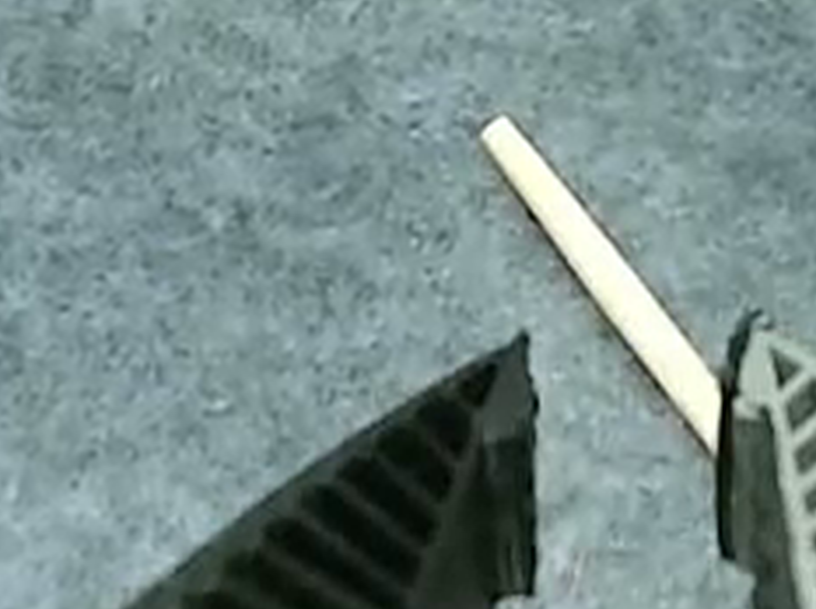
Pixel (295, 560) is 8 cm above the work surface.
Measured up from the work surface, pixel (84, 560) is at 0 cm.
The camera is 19 cm above the work surface.
